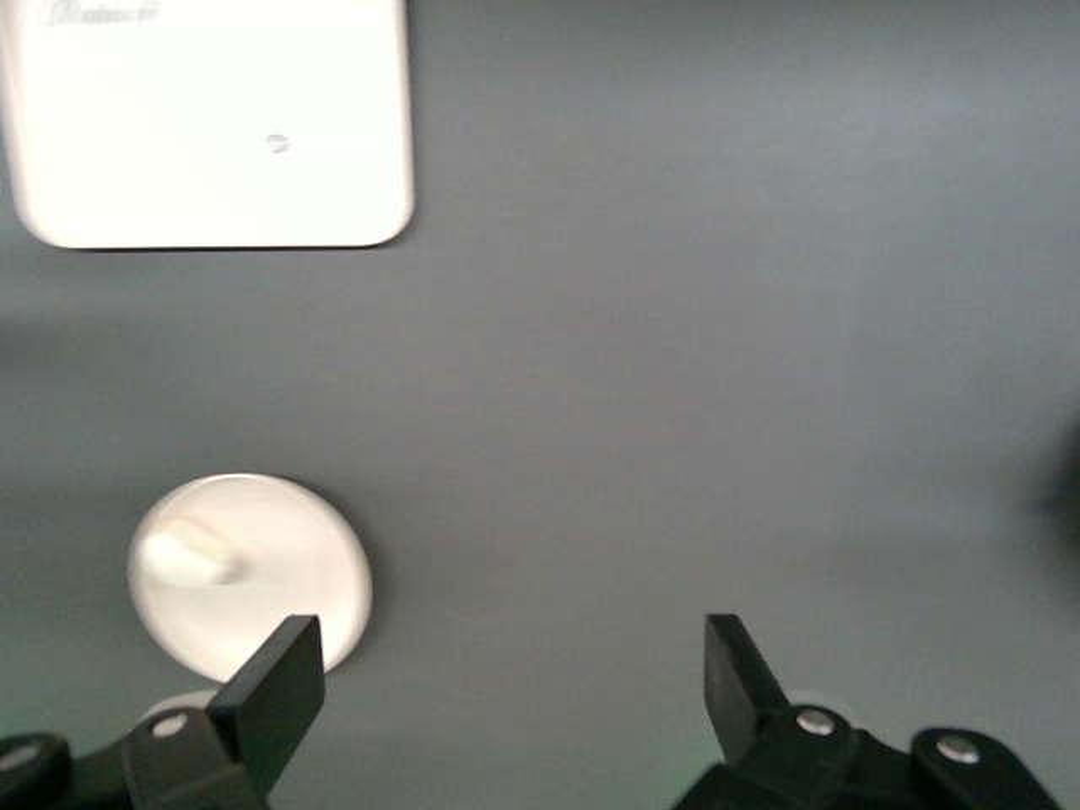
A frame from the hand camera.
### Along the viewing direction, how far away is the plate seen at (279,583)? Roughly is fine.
Approximately 0.57m

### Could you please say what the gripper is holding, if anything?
It isn't holding anything.

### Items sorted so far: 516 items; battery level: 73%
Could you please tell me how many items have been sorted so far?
516 items

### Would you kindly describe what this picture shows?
A black two-fingered gripper is open above a grey surface, with a round whitish dish holding a small pale piece at the lower left and a bright white, round-cornered object at the upper left.

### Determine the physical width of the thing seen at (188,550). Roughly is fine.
Approximately 0.08m

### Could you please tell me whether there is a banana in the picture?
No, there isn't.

